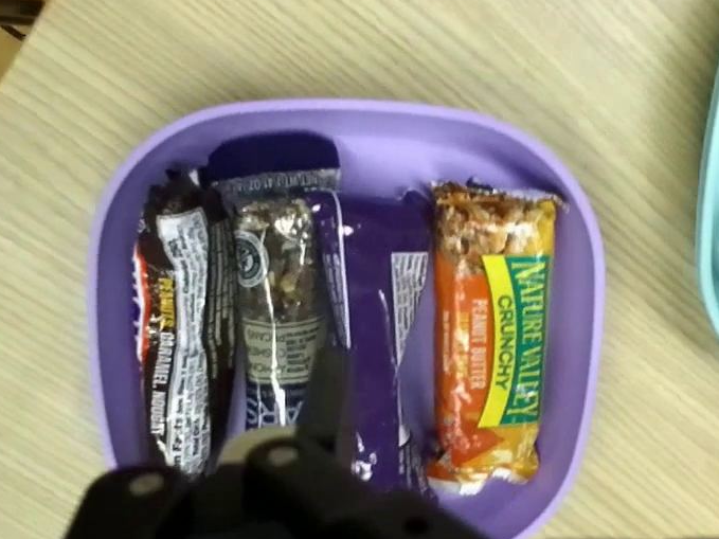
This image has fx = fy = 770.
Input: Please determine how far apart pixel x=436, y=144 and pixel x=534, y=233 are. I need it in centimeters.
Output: About 5.0 cm.
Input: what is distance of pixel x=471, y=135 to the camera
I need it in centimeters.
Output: About 26.8 cm.
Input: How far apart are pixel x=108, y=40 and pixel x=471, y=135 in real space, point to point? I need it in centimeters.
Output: About 13.3 cm.
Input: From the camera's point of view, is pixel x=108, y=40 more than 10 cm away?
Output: Yes.
